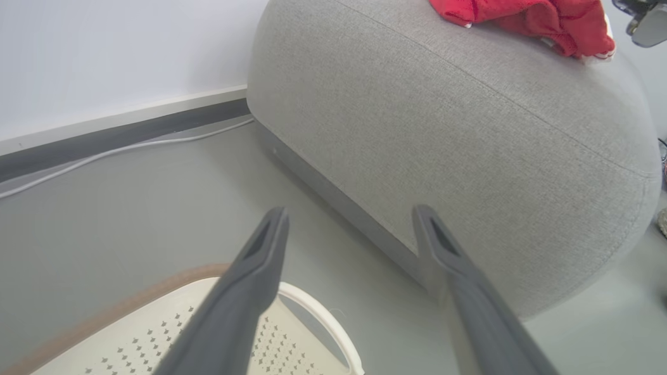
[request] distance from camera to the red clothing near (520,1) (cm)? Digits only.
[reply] 31.3
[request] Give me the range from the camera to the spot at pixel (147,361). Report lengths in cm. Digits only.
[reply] 30.2
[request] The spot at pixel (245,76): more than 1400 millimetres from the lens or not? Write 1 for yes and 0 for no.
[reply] 0
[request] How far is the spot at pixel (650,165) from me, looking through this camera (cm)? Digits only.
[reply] 27.4
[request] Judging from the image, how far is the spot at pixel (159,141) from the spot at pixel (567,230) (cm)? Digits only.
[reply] 65.1
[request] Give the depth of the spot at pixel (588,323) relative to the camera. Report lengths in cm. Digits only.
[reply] 54.4
